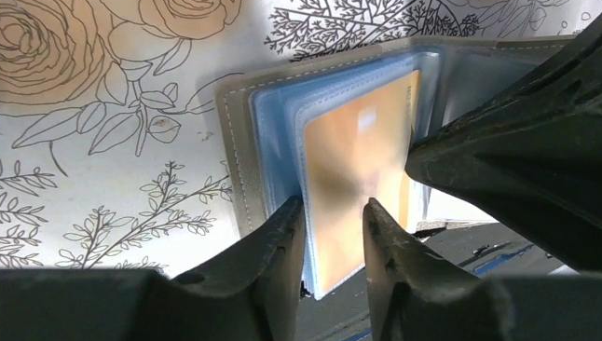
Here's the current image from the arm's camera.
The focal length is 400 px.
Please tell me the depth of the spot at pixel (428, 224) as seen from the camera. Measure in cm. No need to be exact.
Its depth is about 20 cm.
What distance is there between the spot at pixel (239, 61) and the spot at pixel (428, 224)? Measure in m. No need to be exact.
0.13 m or so.
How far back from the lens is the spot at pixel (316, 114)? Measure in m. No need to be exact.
It's roughly 0.13 m from the lens.
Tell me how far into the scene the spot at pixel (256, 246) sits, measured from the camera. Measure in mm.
96 mm or so.
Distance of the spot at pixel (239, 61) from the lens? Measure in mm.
Maybe 122 mm.
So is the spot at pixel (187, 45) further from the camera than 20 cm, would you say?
No
